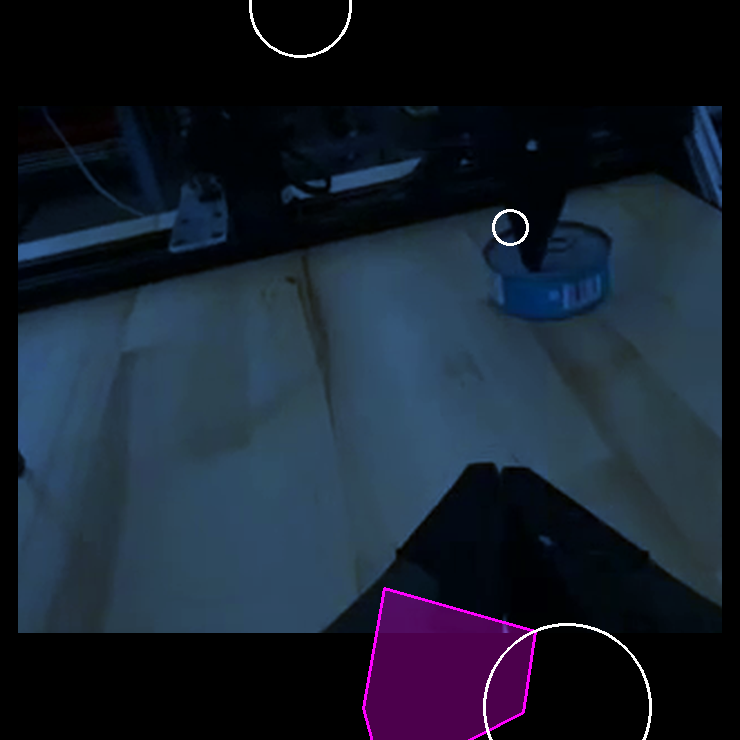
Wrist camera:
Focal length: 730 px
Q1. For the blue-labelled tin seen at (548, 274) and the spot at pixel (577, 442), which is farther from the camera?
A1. blue-labelled tin seen at (548, 274)

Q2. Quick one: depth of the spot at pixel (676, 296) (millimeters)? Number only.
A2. 456

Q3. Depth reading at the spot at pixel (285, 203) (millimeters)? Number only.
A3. 632

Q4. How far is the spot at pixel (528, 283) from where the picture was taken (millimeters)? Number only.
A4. 456

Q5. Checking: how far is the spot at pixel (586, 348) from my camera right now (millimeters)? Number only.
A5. 426

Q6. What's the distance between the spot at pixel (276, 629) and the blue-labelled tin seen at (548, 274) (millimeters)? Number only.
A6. 271

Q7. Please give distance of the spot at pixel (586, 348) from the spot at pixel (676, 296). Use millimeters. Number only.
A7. 83

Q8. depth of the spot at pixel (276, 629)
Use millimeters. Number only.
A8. 299

